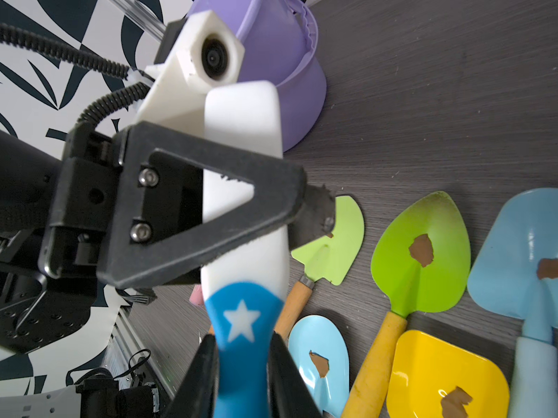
Give me the range from the camera to point (150, 231). (Unit: mm)
Answer: 88 mm
How far away from the viewer does point (338, 80) sit? (Unit: mm)
Answer: 364 mm
Which is at less depth: point (211, 106) or point (431, 370)?
Answer: point (211, 106)
Who's closer to the camera, point (193, 343) or point (344, 231)?
Answer: point (344, 231)
How far away from the viewer does point (98, 237) sit? (Unit: mm)
Answer: 95 mm
Q: distance between point (98, 237) and point (338, 80)? (Unit: mm)
Answer: 367 mm
